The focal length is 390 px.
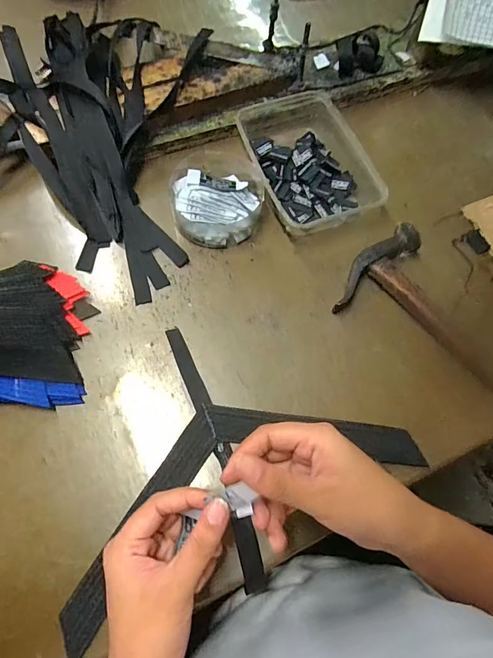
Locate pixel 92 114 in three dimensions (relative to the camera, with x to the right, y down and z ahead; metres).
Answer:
(-0.157, -0.219, 0.403)

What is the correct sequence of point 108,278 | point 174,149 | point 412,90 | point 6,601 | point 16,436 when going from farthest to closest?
point 412,90 → point 174,149 → point 108,278 → point 16,436 → point 6,601

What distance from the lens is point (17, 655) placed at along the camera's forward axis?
0.288m

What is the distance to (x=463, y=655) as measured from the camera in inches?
7.78

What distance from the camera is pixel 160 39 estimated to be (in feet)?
1.534

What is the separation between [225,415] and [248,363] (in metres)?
0.055

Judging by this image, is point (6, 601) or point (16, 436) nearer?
point (6, 601)

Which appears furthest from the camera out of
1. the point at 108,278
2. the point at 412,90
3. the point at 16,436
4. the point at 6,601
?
the point at 412,90

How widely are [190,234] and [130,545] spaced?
28.4cm

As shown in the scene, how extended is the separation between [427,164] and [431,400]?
0.998ft

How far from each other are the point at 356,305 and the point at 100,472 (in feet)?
0.941

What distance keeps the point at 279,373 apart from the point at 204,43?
1.333 feet

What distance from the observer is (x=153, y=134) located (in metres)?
0.437

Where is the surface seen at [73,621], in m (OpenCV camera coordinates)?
(-0.129, 0.218, 0.294)

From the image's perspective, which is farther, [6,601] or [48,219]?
[48,219]

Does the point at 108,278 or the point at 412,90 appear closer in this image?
the point at 108,278

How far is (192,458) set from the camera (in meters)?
0.339

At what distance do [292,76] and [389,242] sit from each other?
23.4 centimetres

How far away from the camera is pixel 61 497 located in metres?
0.328

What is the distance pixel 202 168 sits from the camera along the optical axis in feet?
1.430

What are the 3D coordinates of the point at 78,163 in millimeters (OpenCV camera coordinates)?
(-172, -170, 406)

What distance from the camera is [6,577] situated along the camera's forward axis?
30.5cm

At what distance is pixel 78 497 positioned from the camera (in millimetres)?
328
